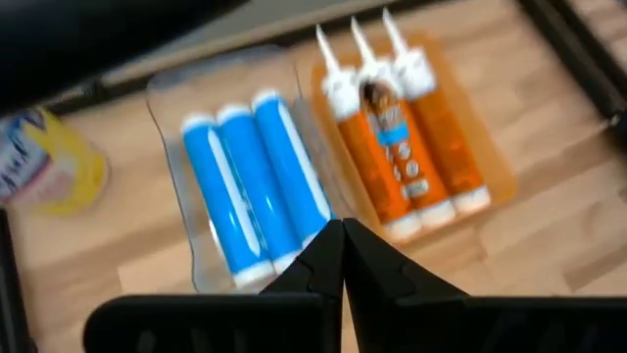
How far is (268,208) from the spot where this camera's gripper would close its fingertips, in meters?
0.262

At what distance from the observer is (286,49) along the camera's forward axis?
482 mm

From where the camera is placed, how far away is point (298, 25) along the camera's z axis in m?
0.484

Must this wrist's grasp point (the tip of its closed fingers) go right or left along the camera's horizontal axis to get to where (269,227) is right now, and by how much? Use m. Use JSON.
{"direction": "left", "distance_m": 0.062}

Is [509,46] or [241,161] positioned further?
[509,46]

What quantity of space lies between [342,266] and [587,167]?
568 mm

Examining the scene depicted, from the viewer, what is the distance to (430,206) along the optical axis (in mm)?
384

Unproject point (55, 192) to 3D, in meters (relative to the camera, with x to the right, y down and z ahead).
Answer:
(-0.262, 0.014, 0.316)

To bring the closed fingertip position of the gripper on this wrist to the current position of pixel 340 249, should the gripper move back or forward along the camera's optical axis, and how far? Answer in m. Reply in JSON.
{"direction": "back", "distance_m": 0.029}

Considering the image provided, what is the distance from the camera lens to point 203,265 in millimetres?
395

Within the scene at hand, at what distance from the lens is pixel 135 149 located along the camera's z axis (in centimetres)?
42.5

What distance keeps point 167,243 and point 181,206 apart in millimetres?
50

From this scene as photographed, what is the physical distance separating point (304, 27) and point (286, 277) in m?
0.481

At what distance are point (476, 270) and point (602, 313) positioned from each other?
444mm

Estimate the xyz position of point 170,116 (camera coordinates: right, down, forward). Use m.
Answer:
(-0.203, -0.088, 0.442)

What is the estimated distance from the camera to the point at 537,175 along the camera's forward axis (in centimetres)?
46.5

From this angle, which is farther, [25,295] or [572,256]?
[572,256]

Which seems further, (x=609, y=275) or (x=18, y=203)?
(x=609, y=275)

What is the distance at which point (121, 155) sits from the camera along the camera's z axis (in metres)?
0.422

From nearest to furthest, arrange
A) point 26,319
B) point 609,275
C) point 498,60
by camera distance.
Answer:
point 26,319 → point 609,275 → point 498,60

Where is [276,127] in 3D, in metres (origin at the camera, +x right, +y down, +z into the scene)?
(-0.048, -0.062, 0.390)

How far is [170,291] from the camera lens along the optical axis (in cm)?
38.5

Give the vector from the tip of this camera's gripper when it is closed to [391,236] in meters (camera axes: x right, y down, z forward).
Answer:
(0.080, 0.050, 0.269)

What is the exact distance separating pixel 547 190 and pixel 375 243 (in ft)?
1.634

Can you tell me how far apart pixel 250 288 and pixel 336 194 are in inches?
6.42

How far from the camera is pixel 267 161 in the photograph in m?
0.386

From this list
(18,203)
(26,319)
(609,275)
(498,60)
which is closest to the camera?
(18,203)
